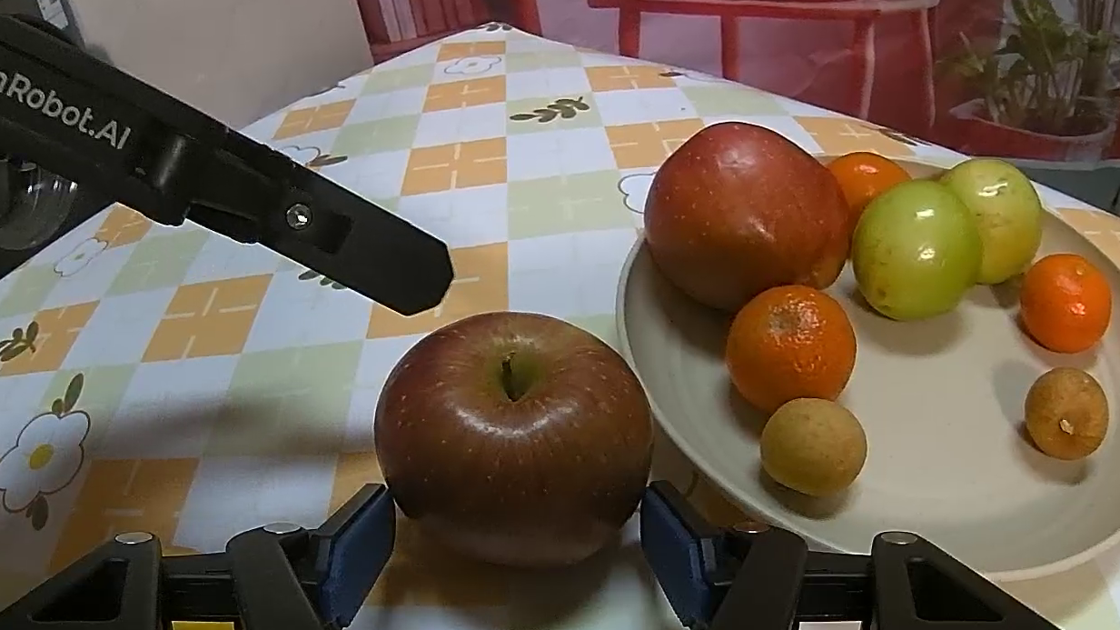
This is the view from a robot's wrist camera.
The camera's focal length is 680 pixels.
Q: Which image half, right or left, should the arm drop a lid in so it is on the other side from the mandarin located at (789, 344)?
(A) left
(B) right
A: A
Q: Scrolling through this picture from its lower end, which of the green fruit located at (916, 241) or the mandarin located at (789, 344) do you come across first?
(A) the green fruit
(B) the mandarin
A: B
